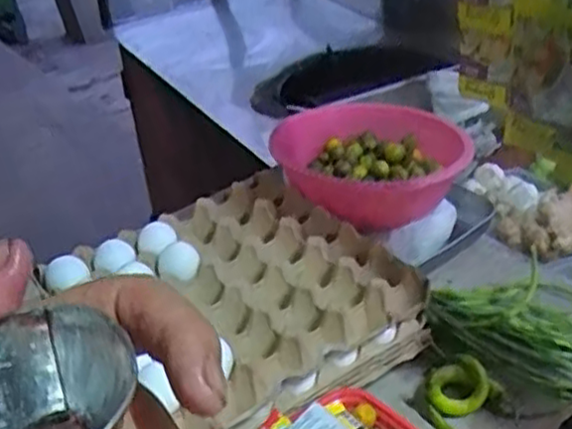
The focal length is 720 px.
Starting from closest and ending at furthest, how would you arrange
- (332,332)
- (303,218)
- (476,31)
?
(476,31) → (332,332) → (303,218)

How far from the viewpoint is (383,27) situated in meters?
1.678

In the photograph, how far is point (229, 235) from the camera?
77.5 centimetres

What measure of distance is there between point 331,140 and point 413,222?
17.2cm

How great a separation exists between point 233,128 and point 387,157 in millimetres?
537

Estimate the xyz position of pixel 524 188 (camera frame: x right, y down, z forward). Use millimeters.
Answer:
(367, -40, 1096)

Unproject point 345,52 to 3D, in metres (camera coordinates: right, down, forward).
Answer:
(0.128, -0.350, 1.553)

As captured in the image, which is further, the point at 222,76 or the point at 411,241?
the point at 222,76

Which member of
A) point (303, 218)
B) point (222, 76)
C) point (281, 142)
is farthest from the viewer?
point (222, 76)

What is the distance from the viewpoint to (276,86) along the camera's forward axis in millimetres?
1469

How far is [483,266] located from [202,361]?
74.2 centimetres

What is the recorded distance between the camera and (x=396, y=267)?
0.716 metres

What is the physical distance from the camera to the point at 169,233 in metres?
0.745

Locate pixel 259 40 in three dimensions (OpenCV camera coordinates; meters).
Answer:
(-0.061, -0.407, 1.687)

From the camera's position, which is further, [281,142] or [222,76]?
[222,76]

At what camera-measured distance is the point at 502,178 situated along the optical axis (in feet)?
3.659

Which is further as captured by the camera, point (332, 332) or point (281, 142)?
point (281, 142)

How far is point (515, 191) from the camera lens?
1091 millimetres

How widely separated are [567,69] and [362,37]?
1.223 metres

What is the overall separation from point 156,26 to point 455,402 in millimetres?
1351

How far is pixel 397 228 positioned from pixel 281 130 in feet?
0.657

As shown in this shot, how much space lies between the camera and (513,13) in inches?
21.64

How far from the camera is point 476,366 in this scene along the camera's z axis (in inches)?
27.12
